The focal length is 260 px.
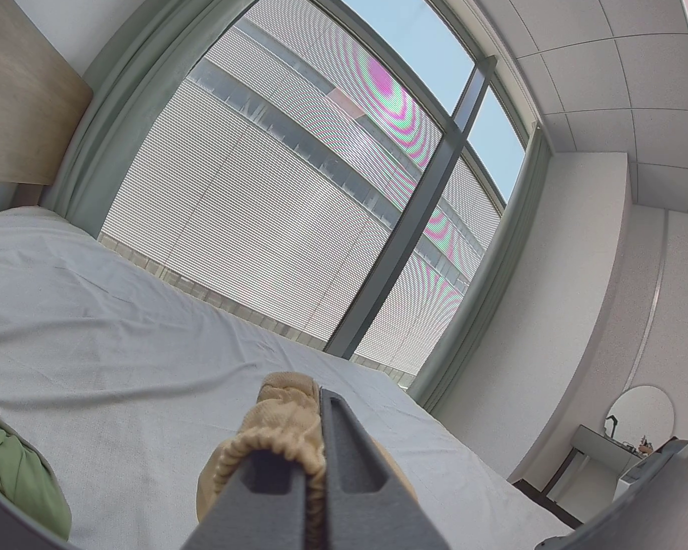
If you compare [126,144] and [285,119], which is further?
[285,119]

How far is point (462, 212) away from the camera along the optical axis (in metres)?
1.824

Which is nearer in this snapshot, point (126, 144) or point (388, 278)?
point (126, 144)

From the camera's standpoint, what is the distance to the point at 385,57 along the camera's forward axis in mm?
1236

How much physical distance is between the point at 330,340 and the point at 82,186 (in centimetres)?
144.7

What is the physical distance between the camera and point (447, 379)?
183.9 cm

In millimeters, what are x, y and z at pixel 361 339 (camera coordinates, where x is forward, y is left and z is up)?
(1478, -106, -370)

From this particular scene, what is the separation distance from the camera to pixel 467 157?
170.8 cm

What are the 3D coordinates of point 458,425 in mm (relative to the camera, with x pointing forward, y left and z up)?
(1746, -880, -1128)

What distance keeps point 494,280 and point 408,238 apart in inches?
36.53

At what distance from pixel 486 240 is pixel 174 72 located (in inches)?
91.64

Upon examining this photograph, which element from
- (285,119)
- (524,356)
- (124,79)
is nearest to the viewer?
(124,79)

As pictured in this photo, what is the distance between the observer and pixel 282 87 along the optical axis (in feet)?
3.413

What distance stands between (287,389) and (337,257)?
1.362m

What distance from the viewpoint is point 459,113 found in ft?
5.327

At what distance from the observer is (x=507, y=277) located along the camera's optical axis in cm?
197.6

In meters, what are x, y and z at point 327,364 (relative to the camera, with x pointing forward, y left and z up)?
(1.174, 0.069, -0.414)

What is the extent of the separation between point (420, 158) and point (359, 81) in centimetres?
62.2

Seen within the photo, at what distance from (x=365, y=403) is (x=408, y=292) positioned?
0.872 m

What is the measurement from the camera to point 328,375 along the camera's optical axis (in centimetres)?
103.5

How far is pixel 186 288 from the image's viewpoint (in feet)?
3.383

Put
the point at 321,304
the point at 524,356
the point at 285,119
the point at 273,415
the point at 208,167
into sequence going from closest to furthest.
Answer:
the point at 273,415 < the point at 208,167 < the point at 285,119 < the point at 321,304 < the point at 524,356

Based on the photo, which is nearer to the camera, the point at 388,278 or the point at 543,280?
the point at 388,278
